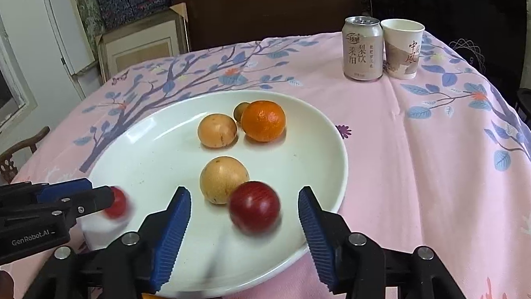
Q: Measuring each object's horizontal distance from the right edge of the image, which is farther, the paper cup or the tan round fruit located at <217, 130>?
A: The tan round fruit.
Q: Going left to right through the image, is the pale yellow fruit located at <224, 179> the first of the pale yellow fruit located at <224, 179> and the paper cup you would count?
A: Yes.
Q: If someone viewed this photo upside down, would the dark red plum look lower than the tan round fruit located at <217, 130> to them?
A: No.
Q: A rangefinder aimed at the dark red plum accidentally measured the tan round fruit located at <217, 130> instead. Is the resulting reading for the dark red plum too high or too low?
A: Too high.
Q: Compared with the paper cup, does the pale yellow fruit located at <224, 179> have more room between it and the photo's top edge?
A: Yes.
